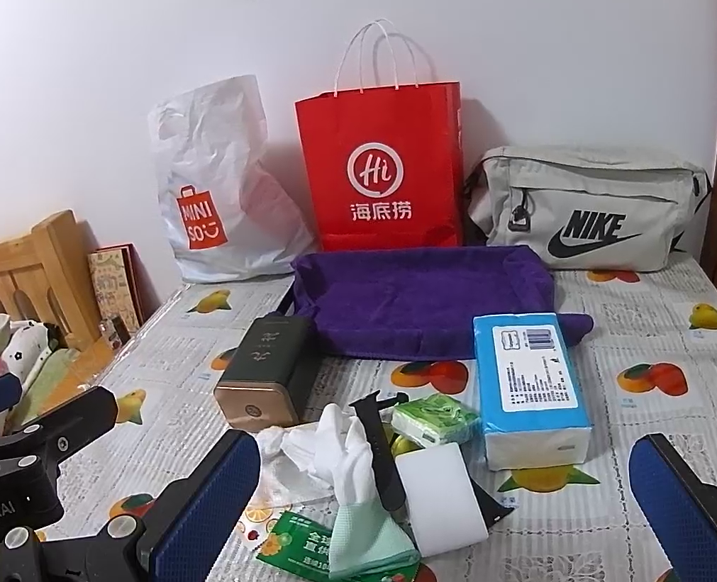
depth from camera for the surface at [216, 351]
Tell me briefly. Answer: Measured from the camera, the surface at [216, 351] is 22.4 inches away.
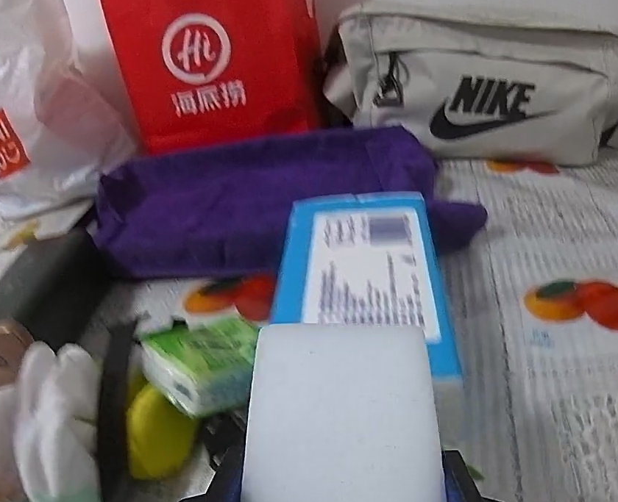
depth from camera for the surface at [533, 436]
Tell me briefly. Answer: Measured from the camera, the surface at [533, 436] is 7.8 inches away.
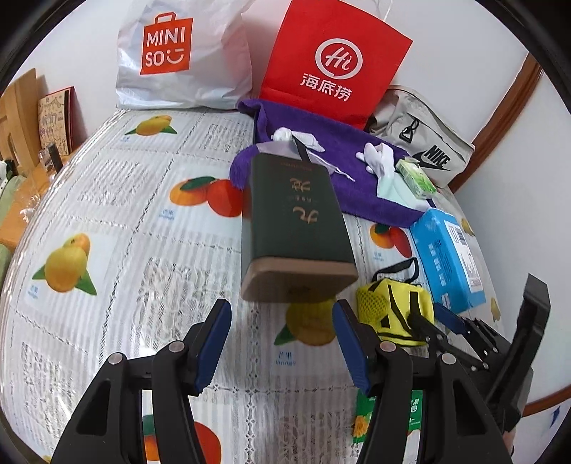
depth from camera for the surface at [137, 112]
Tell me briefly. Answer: Measured from the camera, the surface at [137, 112] is 10.5 inches away.
